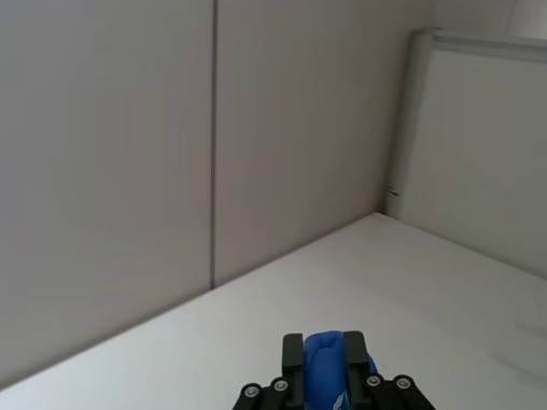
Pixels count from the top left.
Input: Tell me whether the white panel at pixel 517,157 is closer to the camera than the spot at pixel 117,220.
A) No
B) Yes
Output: A)
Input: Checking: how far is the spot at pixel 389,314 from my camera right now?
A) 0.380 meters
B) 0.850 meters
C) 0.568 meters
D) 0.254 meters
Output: C)
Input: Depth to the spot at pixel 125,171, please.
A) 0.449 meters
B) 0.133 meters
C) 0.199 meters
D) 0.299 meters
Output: A)
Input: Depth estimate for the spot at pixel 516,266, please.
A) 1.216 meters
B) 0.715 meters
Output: B)
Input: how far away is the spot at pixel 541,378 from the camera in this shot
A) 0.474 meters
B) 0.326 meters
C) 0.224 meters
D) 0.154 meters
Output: A)
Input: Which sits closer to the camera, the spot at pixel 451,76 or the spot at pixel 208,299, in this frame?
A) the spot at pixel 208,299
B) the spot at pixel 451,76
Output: A)
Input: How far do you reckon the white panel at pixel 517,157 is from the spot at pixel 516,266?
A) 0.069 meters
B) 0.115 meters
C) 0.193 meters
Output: C)
